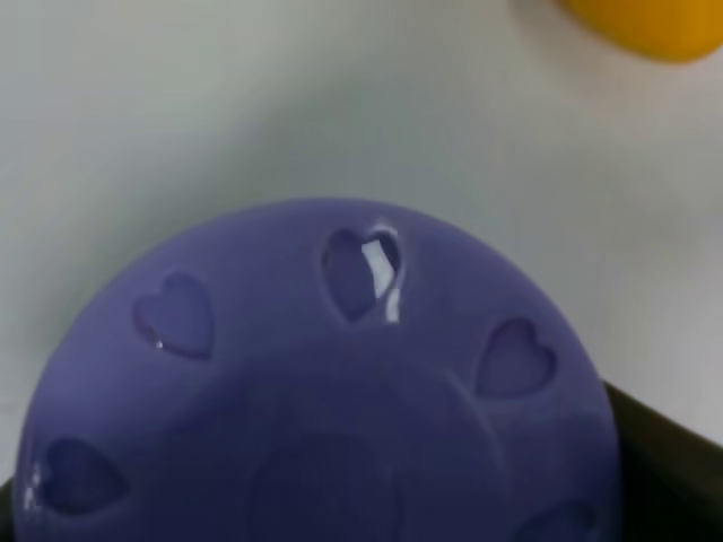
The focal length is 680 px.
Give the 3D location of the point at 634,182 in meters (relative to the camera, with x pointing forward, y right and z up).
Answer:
(0.170, 0.068, 0.023)

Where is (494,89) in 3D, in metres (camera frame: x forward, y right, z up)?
(0.170, 0.034, 0.046)

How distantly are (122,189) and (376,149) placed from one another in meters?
0.061

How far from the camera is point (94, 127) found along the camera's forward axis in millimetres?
161

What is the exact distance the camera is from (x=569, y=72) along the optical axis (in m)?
0.172

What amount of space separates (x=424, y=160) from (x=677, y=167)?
64mm

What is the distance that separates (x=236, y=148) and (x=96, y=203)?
3.5 cm

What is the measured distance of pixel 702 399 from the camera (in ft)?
0.550

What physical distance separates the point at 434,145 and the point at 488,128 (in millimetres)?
14

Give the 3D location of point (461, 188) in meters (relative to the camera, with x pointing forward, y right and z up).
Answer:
(0.167, 0.025, 0.021)

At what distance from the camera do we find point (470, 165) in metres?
0.168

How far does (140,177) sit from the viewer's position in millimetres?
161

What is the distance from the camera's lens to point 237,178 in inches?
6.43

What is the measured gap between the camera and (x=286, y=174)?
0.164 m

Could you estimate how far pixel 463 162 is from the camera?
6.61 inches

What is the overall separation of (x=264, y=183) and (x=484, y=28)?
0.067 metres

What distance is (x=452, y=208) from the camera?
6.57 inches

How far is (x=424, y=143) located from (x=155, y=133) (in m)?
0.065
